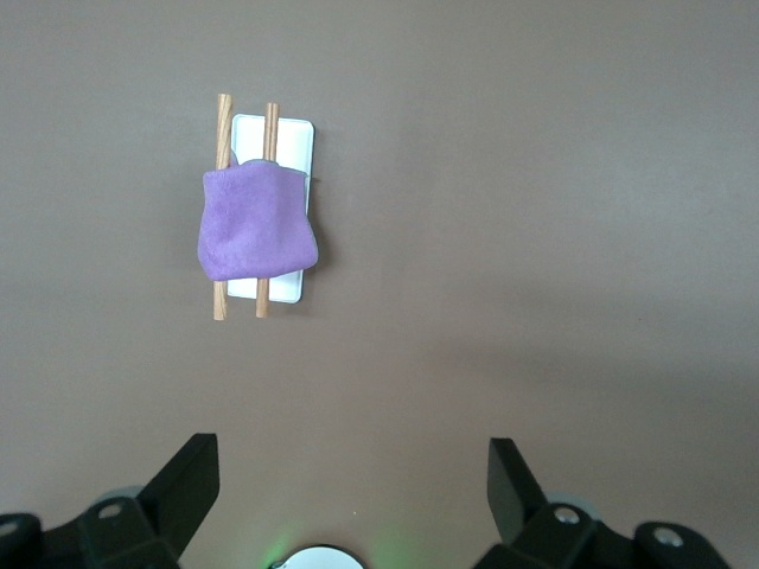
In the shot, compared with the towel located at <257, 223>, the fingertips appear lower.
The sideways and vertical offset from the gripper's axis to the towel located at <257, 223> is 12.8 cm left and 10.4 cm up.
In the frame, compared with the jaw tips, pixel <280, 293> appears higher.
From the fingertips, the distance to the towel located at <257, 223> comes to 38.6 cm.
